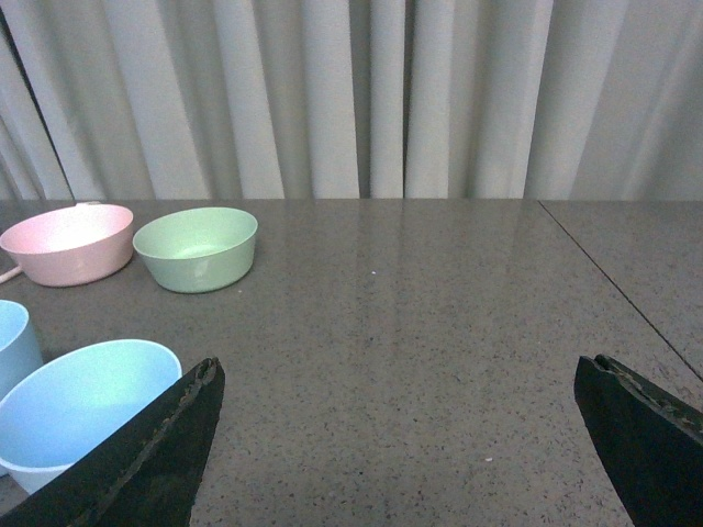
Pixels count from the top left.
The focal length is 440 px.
offset fingertips→the lined cup at (82, 406), gripper frame, all three axes
A) right: 150 millimeters, then up: 108 millimeters, then forward: 85 millimeters B) right: 150 millimeters, then down: 108 millimeters, then forward: 85 millimeters C) left: 150 millimeters, then down: 108 millimeters, then forward: 85 millimeters D) left: 150 millimeters, then up: 108 millimeters, then forward: 85 millimeters
C) left: 150 millimeters, then down: 108 millimeters, then forward: 85 millimeters
